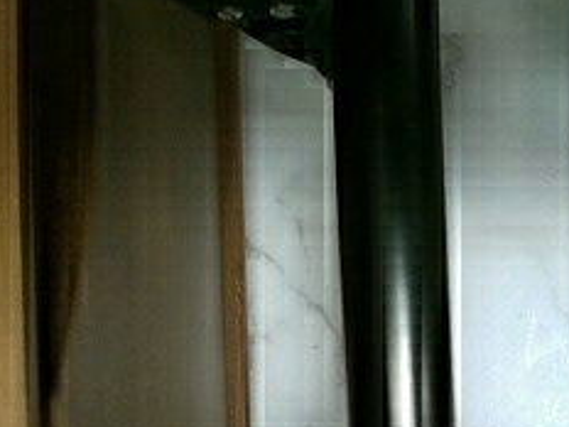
Q1. Which is at a greater distance from the camera, pixel 165,423 or pixel 521,1?
A1. Pixel 521,1, it's more distant.

Q2. Between pixel 18,339 and pixel 317,111, which is at greater depth?
A2. Pixel 317,111 is deeper.

Q3. Checking: how far is pixel 477,72 from my camera right now? Give it in cm.
A3. Approximately 22.3 cm.

Q4. Depth reading at pixel 219,170? Give it in cm.
A4. 21.0 cm.

Q5. Checking: how far is pixel 491,119 from my camera right now? Give it in cm.
A5. Pixel 491,119 sits about 22.2 cm away.

Q6. Measure pixel 219,170 to pixel 477,72, straight line. Give it in cm.
A6. It's about 8.2 cm.

Q7. What distance separates pixel 521,1 from pixel 491,119? Give it in cm.
A7. 3.6 cm or so.

